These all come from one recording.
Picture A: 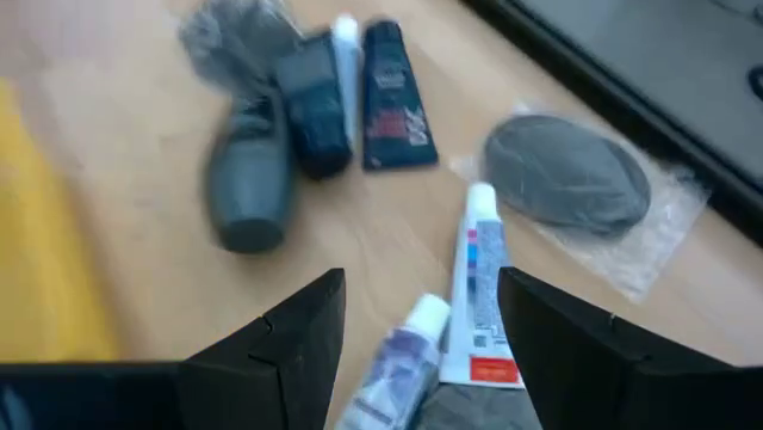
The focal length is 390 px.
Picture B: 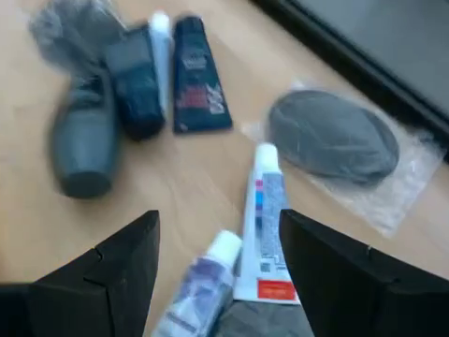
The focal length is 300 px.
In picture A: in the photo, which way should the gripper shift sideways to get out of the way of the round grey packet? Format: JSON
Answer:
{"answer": "left"}
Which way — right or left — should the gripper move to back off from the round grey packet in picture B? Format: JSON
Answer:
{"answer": "left"}
